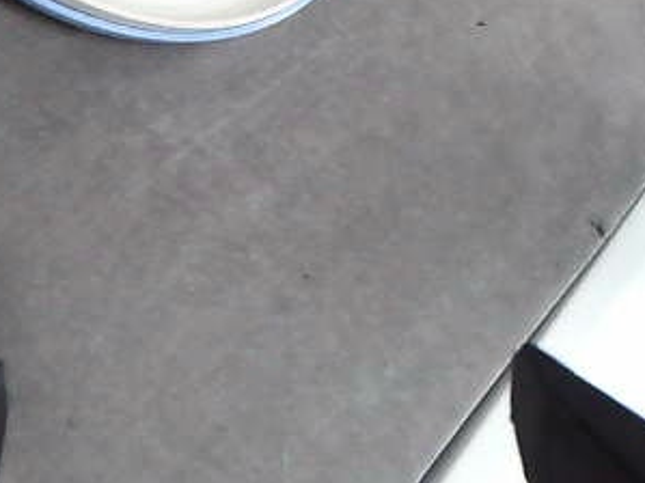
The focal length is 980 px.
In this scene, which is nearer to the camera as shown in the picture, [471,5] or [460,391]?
[460,391]

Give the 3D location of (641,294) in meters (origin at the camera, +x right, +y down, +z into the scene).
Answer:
(0.140, 0.022, 0.445)

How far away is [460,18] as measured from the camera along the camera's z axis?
1.460 ft

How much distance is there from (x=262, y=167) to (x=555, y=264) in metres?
0.139

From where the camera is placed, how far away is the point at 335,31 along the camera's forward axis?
408 mm

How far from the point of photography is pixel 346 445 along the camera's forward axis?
13.94 inches

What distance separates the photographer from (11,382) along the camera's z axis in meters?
0.304

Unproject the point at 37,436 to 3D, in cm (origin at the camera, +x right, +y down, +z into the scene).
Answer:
(-8.7, 6.0, 30.3)

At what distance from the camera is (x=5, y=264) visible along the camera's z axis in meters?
0.312

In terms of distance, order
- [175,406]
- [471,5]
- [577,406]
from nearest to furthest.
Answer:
[577,406] → [175,406] → [471,5]

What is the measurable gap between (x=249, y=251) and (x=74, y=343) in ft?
0.240

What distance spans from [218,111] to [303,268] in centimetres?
6.8

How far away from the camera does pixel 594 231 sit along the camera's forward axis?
17.45 inches

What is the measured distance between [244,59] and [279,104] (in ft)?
0.074

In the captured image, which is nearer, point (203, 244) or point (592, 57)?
point (203, 244)

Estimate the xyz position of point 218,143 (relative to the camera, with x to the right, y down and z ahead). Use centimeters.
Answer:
(-3.9, -3.7, 36.4)

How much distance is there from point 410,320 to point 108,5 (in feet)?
0.538

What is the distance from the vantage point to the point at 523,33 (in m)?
0.461

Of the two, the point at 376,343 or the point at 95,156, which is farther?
the point at 376,343

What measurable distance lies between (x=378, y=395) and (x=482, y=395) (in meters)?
0.047

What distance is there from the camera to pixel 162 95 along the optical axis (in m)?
0.359

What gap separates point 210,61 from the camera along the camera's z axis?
0.373 meters

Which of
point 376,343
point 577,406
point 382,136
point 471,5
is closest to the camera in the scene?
point 577,406
